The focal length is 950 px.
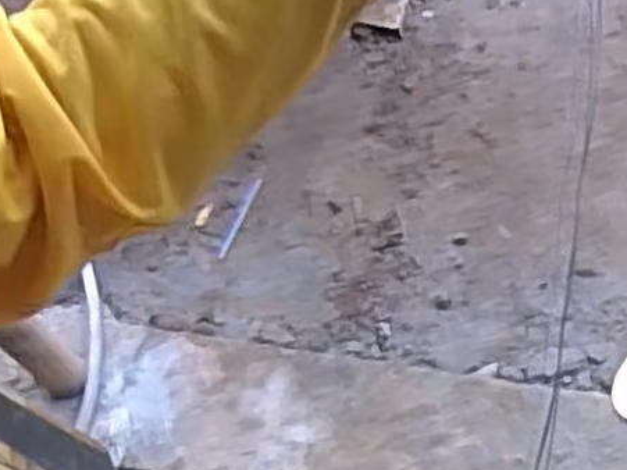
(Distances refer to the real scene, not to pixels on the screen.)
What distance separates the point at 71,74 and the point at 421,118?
5.429ft

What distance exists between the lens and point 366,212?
1932 millimetres

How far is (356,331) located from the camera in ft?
5.805

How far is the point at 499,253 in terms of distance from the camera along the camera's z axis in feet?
6.021

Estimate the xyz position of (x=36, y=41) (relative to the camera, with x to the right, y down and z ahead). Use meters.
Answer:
(-0.110, -0.078, 0.430)

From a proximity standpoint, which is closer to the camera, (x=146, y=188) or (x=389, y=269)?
(x=146, y=188)

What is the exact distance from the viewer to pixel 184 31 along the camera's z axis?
1.361 feet

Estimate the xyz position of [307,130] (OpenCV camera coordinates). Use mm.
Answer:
(-3, -214, 2050)

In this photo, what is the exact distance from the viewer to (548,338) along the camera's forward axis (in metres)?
1.704

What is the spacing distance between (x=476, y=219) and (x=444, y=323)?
23.6 cm

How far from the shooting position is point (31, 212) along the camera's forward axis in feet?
1.406

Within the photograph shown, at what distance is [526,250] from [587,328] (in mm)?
203

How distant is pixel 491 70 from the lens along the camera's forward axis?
208.0 cm

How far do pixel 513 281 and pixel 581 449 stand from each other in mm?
379

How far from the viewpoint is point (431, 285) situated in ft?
5.968

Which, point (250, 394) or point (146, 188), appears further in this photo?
point (250, 394)

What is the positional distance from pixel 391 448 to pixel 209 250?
0.575 metres

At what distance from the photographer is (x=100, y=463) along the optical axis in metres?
0.463

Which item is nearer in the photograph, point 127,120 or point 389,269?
point 127,120

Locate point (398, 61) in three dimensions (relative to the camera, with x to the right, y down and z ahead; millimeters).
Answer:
(192, -373, 2126)

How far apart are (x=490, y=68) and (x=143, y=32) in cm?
174.8
